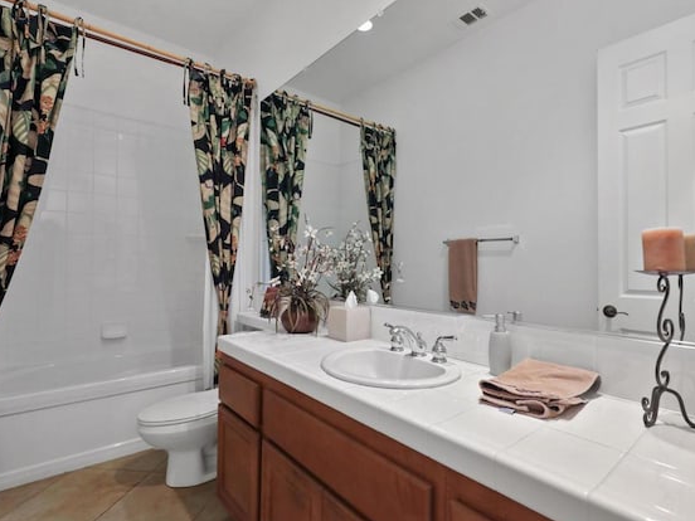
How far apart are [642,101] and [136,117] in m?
3.16

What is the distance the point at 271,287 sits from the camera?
2050mm

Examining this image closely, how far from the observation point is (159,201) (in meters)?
3.00

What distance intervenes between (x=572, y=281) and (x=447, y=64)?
2.96ft

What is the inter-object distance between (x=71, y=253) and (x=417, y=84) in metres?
2.64

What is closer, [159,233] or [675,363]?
[675,363]

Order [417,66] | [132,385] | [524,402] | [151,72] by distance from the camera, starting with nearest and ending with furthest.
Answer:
1. [524,402]
2. [417,66]
3. [132,385]
4. [151,72]

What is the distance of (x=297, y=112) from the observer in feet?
7.04

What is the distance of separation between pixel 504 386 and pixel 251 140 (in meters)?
2.06

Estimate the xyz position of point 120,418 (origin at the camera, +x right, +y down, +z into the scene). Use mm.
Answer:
(-1358, 945, 2237)

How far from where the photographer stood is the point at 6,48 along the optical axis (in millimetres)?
1720

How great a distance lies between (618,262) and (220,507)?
6.35ft

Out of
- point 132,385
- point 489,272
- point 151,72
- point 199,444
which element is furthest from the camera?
point 151,72

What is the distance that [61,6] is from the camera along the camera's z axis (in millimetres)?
2440

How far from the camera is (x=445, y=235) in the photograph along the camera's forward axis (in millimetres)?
1387

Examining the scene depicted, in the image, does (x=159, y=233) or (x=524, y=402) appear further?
(x=159, y=233)

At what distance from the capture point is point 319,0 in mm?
1924

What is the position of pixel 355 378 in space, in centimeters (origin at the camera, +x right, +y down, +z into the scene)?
(2, 33, 104)

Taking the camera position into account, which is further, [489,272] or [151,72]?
[151,72]

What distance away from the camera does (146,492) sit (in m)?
1.87

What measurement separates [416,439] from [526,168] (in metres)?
0.86

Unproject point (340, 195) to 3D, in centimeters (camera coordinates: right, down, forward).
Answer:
(-3, -34, 190)

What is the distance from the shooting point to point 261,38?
2406 millimetres
